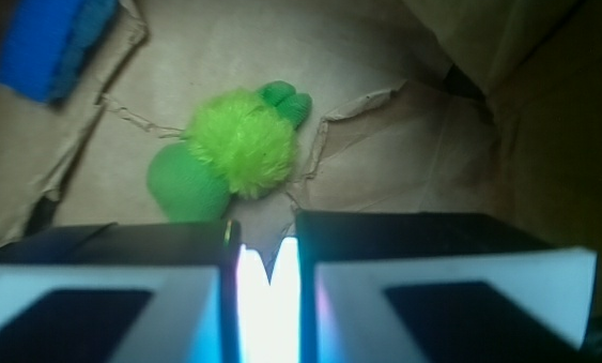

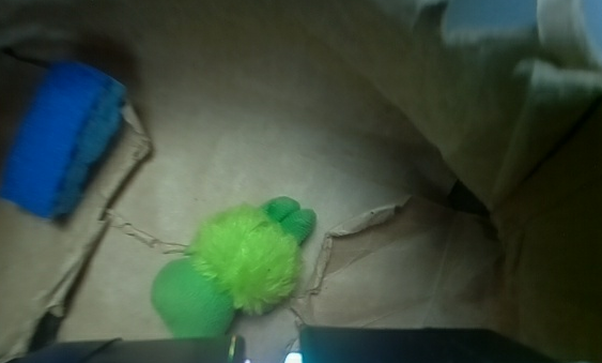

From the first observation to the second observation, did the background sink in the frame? yes
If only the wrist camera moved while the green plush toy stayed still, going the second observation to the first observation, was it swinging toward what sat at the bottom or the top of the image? the bottom
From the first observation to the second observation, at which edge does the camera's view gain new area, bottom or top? top
